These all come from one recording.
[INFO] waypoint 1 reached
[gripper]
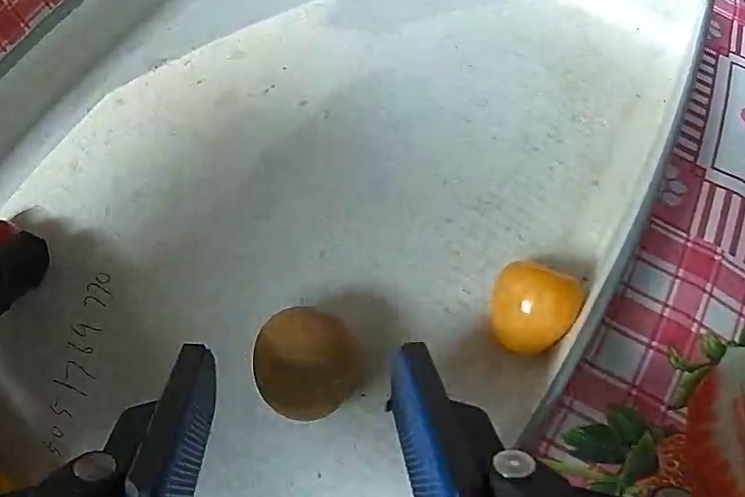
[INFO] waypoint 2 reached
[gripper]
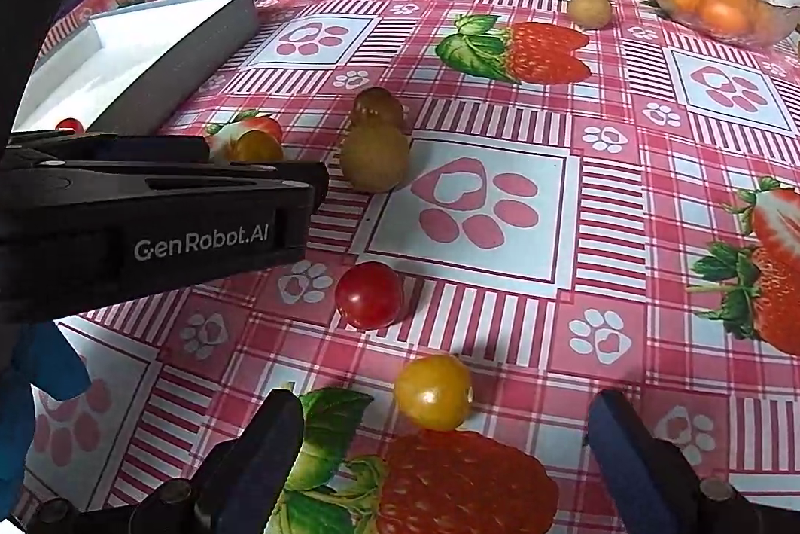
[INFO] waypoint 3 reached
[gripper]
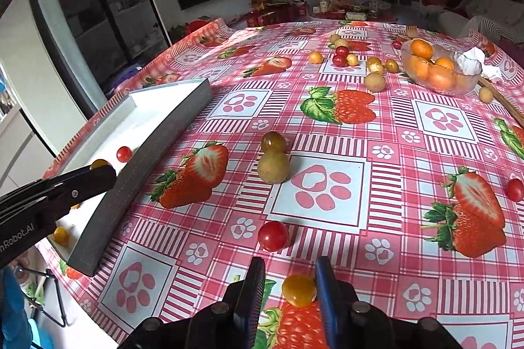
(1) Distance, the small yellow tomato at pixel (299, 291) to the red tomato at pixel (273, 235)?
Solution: 0.039m.
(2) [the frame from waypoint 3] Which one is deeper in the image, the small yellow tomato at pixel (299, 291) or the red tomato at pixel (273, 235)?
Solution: The red tomato.
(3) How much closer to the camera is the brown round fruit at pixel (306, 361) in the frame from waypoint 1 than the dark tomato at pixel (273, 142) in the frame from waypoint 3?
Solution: 0.067m.
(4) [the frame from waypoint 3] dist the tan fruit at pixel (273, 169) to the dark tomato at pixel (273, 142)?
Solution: 0.036m.
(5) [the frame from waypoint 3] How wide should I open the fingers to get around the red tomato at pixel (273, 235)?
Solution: 0.020m.
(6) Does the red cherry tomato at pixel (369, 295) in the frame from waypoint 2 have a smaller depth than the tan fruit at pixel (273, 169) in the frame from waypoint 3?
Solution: Yes.
